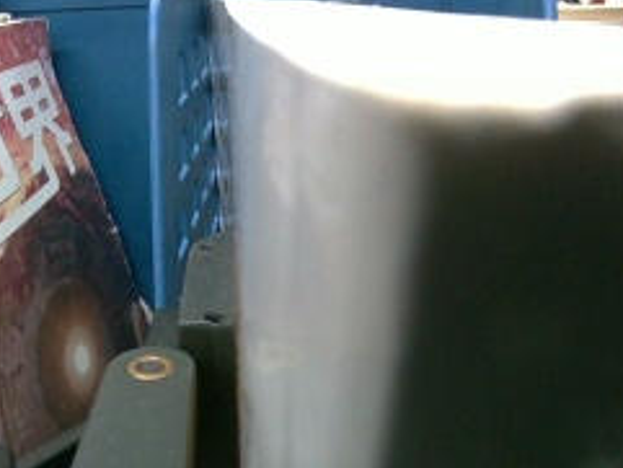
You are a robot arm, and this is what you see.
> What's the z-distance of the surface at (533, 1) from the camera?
about 124 millimetres
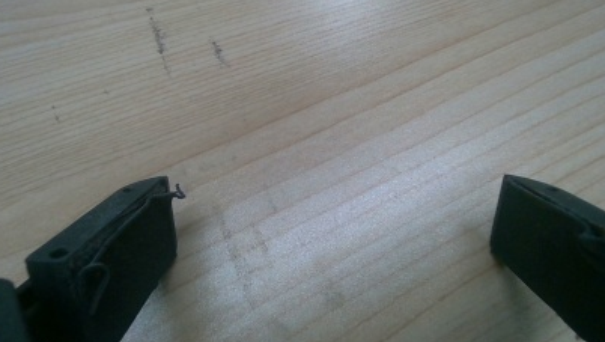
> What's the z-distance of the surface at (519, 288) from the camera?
about 95 millimetres
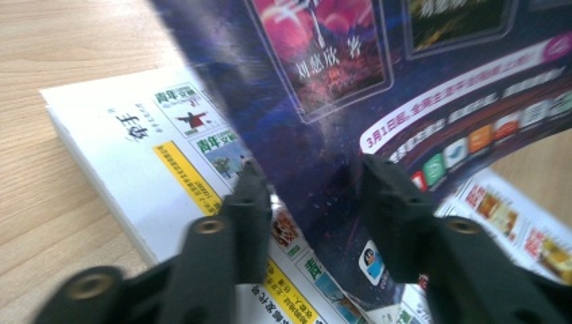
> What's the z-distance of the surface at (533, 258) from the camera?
about 179 millimetres
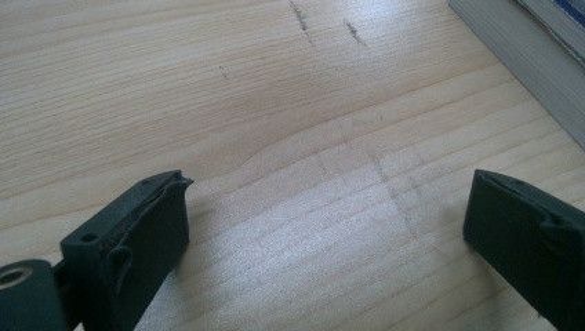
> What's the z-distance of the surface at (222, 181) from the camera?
about 110 millimetres
